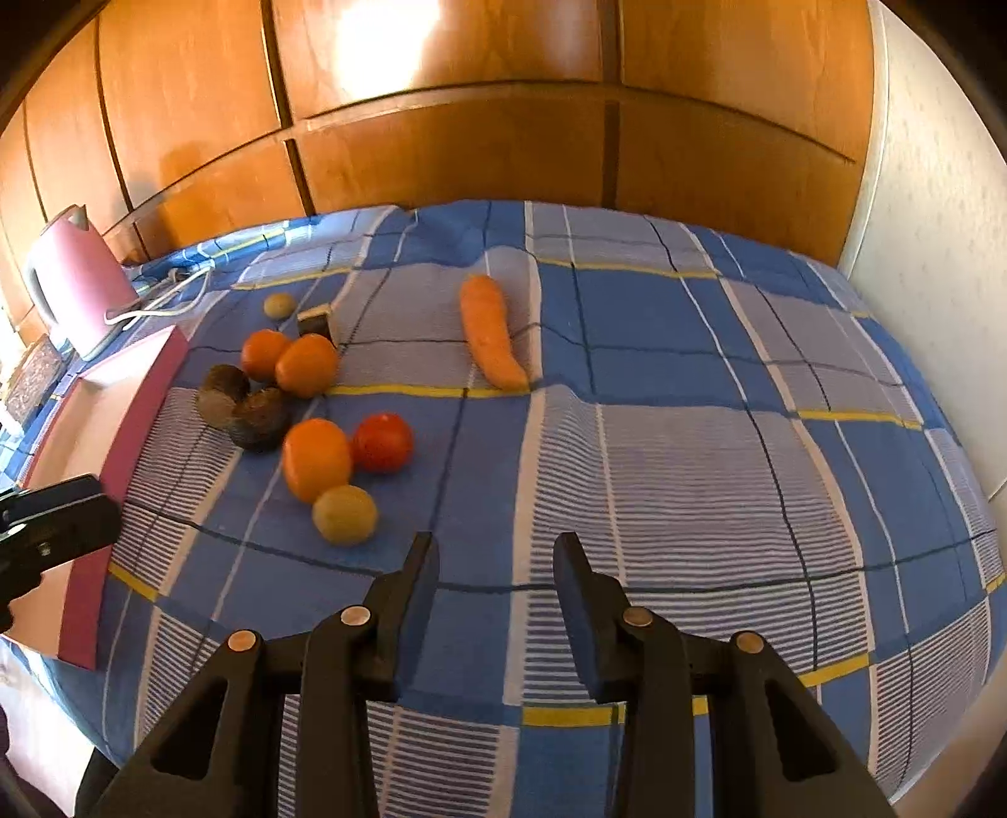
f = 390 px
I'm about to grab the carrot at [489, 333]. How wide is it? In millimeters, please. -> Approximately 28 mm
Depth reading at the small yellow-green fruit at [345, 513]? In millimeters, please. -> Approximately 148 mm
Which of these is closer to the viewer: the red tomato at [382, 442] or the carrot at [489, 333]? -> The red tomato
what's the real distance the small yellow-green fruit at [345, 513] to the red tomato at [382, 442]
In millimeters, please. -> Approximately 39 mm
